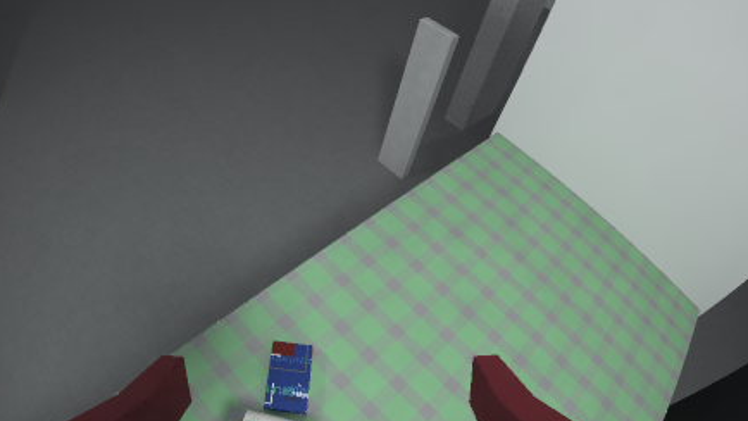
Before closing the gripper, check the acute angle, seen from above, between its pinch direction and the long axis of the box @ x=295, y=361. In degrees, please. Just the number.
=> 87
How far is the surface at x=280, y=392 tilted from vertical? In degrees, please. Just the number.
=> 90
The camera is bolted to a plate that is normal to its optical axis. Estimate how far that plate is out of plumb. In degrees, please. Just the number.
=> 48
